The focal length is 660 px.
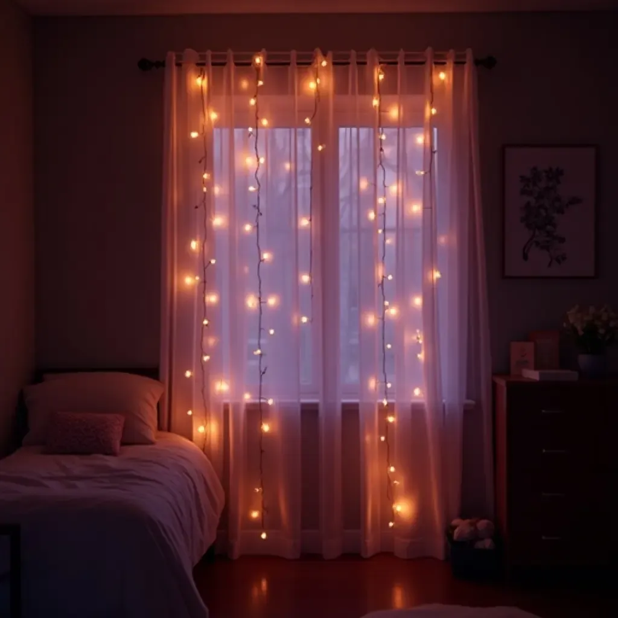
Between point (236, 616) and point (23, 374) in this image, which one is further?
point (23, 374)

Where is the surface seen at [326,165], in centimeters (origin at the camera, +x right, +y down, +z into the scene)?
(9, -79, 362)

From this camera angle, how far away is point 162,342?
3.64 metres

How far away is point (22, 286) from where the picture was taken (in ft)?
11.9

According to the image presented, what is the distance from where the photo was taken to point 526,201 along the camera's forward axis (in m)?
3.70

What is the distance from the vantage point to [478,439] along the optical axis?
3.70m

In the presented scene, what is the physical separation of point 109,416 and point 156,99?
70.4 inches

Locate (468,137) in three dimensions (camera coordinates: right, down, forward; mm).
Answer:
(879, -949, 3627)

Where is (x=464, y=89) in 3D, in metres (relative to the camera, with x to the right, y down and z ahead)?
(0.86, -1.21, 3.63)

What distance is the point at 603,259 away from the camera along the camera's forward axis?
3719mm

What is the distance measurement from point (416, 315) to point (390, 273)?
0.90 ft

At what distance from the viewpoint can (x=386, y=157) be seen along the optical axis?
11.9ft

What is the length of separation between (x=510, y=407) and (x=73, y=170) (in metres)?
2.73

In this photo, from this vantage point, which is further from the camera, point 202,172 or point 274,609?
point 202,172

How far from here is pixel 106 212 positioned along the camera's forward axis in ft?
12.3

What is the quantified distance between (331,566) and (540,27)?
3.19m

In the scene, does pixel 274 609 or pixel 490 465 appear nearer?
pixel 274 609

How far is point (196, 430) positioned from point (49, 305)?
1.12 meters

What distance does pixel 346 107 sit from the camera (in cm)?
366

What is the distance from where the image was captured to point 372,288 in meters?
3.61

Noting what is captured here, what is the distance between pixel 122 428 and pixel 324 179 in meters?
1.69
